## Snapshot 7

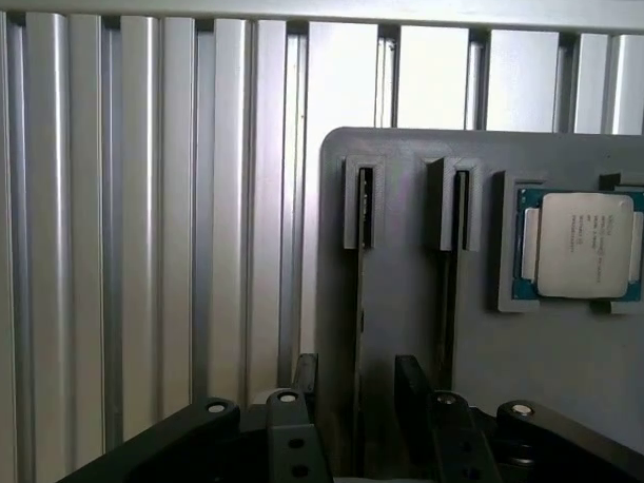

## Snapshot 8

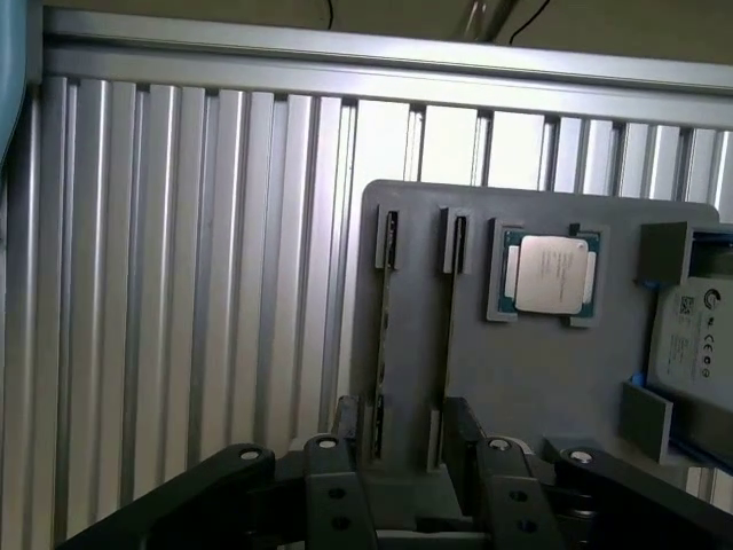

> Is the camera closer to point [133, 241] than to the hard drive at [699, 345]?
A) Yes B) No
B
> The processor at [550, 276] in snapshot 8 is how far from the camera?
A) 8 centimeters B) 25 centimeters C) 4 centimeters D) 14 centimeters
B
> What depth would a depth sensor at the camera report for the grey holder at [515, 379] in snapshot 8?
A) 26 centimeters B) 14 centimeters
A
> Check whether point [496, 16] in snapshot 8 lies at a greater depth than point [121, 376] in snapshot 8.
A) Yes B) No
A
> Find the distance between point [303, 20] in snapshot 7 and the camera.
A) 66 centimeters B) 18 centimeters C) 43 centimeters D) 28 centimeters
B
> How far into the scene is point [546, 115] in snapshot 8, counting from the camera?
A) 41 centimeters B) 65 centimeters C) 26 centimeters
C
